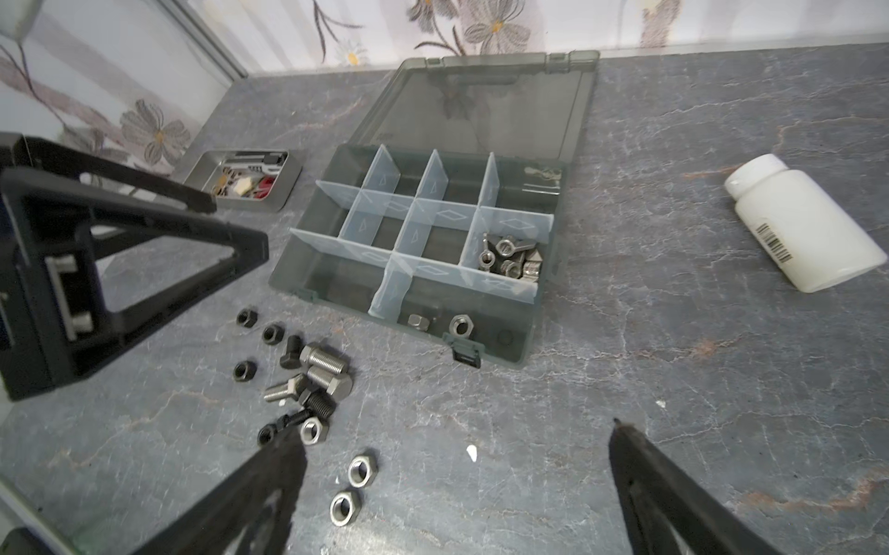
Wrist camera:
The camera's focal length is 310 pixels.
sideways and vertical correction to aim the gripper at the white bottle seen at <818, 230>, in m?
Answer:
Go 0.274 metres to the right and 0.008 metres up.
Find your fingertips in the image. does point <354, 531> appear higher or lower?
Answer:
Point <354, 531> is lower in the image.
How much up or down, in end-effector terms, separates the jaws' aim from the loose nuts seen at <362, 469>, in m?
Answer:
Estimate: 0.206 metres down.
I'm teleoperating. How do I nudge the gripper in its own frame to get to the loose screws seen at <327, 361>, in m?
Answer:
In the end effector's frame, the offset from the fingertips to the loose screws seen at <327, 361> is 0.136 metres to the left, 0.145 metres down and 0.197 metres forward.
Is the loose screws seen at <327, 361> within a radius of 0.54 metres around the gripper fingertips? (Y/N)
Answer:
Y
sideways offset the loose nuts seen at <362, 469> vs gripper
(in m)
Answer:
It's 0.087 metres to the left.
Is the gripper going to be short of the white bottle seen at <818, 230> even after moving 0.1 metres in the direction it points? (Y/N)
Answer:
Y
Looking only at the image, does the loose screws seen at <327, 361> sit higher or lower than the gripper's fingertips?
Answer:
The loose screws seen at <327, 361> is higher in the image.
